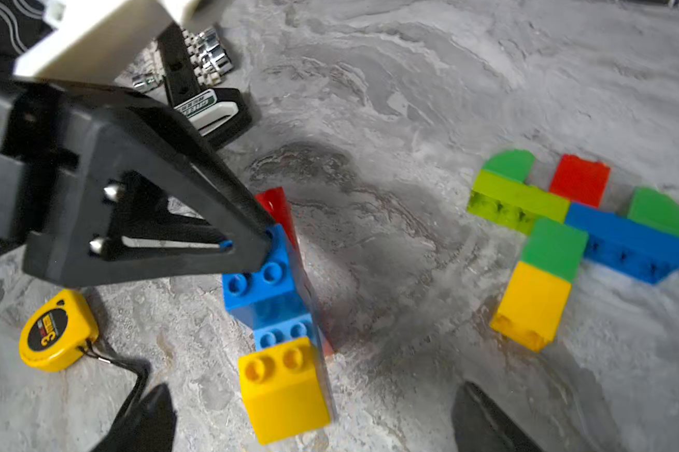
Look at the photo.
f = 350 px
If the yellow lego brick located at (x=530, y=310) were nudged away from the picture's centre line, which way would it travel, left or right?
right
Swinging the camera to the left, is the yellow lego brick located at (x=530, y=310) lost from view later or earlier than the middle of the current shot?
earlier
